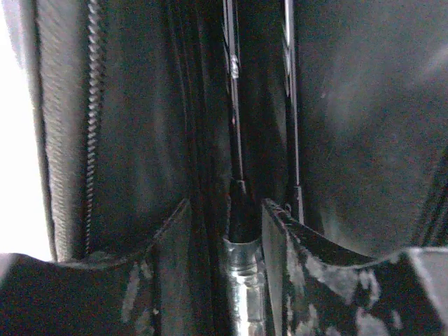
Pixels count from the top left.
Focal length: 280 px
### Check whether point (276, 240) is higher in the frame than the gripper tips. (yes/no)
no

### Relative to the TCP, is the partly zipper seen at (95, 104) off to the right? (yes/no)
no

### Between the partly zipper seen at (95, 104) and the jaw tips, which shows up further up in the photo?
the partly zipper seen at (95, 104)

